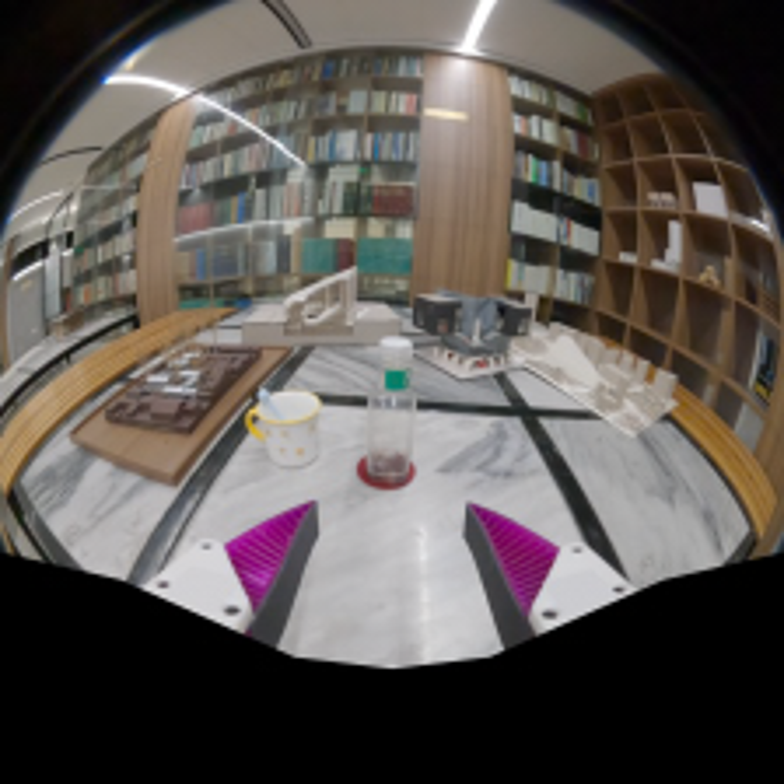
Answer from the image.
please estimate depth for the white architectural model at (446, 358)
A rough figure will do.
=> 904 mm.
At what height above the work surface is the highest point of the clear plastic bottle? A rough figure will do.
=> 208 mm.
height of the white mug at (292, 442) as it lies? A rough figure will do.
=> 89 mm.
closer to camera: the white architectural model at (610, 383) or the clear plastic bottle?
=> The clear plastic bottle.
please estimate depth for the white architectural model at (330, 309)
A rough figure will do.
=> 1002 mm.
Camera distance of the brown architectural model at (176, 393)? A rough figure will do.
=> 529 mm.
